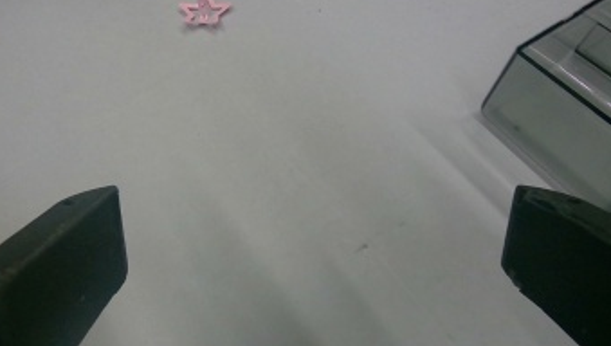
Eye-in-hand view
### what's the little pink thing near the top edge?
a star-shaped piece

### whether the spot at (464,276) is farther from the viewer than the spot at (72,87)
No.

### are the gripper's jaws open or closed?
they're open, with a wide gap between them.

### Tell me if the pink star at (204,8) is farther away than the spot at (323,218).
Yes.

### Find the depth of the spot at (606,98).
0.187 m.

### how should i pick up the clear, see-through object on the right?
grip it gently by its sides and don't squeeze hard, since clear plastic like that could scratch or crack.

